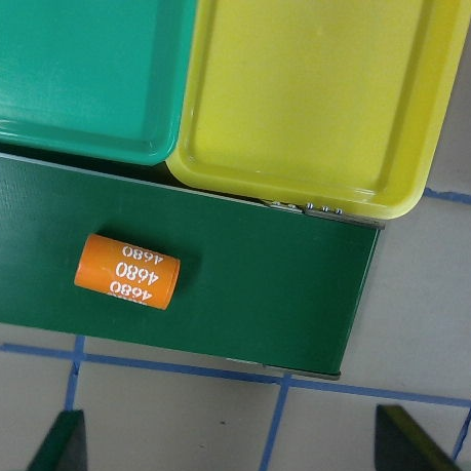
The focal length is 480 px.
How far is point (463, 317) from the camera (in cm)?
54.5
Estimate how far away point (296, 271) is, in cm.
43.9
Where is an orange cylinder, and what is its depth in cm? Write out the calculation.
Pixel: (124, 271)
Opposite edges: (81, 258), (175, 285)
Apparent span = √((175 − 81)² + (285 − 258)²) = 98 px
Real span ≈ 8.2 cm
Distance = focal length × real span / apparent span = 480 × 8.2 / 98 = 40.2 cm
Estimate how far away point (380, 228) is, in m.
0.439
